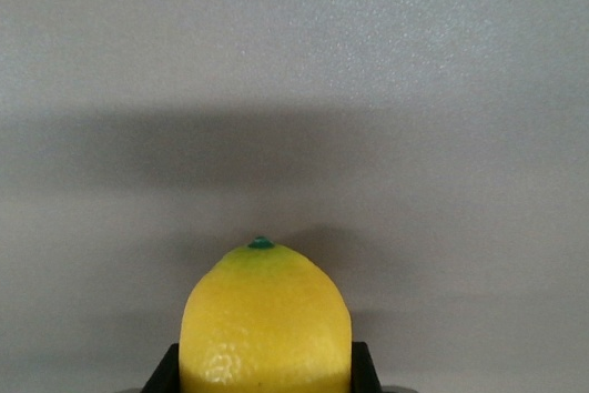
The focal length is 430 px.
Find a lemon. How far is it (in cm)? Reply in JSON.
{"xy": [265, 351], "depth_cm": 12.7}
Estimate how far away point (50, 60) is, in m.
0.155
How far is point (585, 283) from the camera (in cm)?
17.3
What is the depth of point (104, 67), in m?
0.155
